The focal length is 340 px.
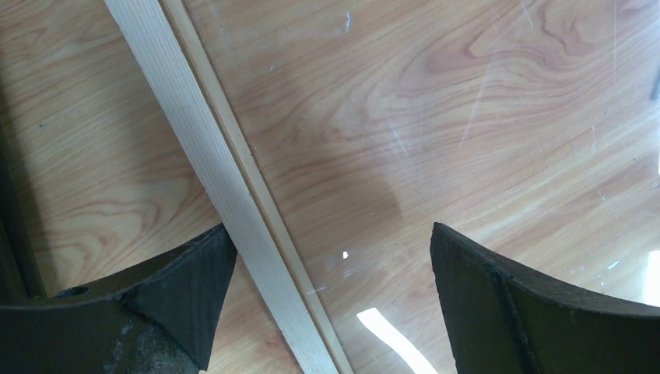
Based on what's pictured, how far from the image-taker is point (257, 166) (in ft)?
0.48

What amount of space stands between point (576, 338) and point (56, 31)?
0.582 feet

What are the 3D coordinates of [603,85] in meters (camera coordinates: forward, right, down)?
(0.173, 0.139, -0.055)

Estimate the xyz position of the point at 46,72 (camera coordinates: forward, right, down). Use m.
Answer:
(0.122, -0.107, -0.043)

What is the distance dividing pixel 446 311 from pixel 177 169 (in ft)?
0.40

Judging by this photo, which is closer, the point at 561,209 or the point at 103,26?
the point at 103,26

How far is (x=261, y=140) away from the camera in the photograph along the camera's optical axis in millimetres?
145

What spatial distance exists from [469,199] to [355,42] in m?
0.10

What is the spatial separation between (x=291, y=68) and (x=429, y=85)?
63 millimetres

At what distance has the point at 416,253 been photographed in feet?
0.58

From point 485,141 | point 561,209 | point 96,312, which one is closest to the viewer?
point 96,312

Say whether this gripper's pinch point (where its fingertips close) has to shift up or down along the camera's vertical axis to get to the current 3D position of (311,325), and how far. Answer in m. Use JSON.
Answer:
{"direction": "down", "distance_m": 0.051}

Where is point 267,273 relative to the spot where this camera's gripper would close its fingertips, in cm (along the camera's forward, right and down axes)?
(0.5, -3.0, 2.1)

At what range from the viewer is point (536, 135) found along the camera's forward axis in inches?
6.80

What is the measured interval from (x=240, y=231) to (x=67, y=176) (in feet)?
0.23

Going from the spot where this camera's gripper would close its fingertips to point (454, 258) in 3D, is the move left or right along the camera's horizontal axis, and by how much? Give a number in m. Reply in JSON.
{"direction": "right", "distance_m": 0.044}

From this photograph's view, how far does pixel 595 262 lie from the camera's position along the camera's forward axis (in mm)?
207

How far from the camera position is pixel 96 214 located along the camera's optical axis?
0.458ft

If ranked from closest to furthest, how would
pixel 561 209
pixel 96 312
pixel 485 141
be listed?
pixel 96 312 < pixel 485 141 < pixel 561 209

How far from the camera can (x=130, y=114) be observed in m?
0.13

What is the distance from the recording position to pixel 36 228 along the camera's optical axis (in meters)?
0.14

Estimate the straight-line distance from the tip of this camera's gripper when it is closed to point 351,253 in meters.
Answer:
0.03

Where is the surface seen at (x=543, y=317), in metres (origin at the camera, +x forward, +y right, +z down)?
(0.070, 0.044, 0.027)

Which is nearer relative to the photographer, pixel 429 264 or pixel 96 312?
pixel 96 312

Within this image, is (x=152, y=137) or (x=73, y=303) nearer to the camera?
(x=73, y=303)

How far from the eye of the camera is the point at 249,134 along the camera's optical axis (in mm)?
143

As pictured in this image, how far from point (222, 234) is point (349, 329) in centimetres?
9.5
